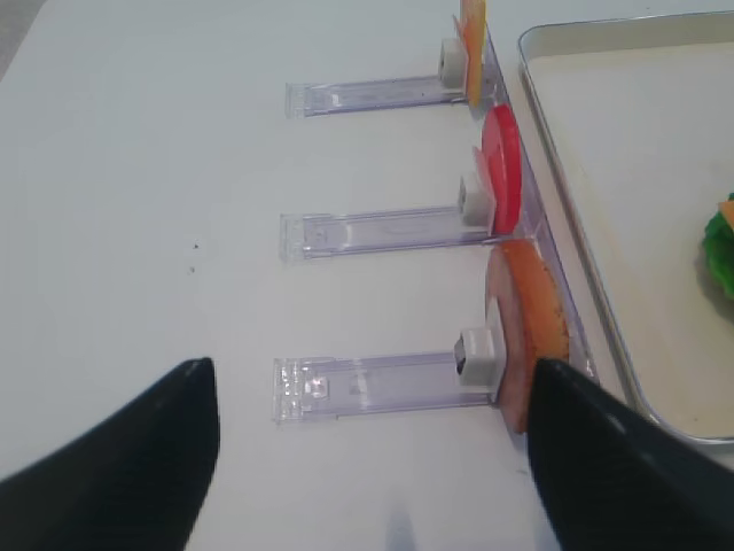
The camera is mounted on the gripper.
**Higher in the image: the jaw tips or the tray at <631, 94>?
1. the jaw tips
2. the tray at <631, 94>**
2.

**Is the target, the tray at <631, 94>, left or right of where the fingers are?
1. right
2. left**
1.

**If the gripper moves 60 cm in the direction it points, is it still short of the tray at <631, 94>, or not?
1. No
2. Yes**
1.

